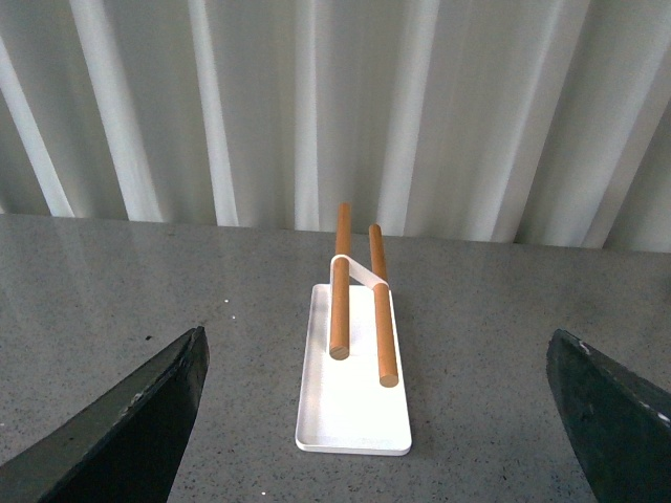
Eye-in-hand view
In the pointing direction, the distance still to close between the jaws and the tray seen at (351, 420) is 193 mm.
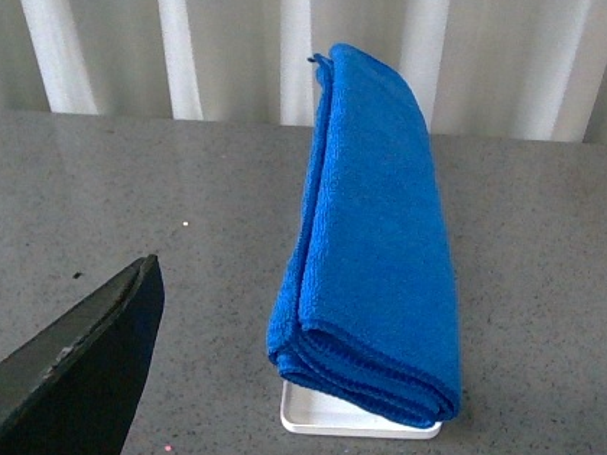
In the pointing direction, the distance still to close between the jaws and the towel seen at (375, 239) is 183 mm.
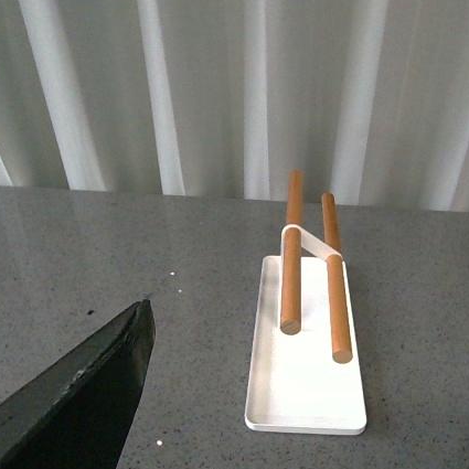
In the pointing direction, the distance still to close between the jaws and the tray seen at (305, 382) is 213 mm.
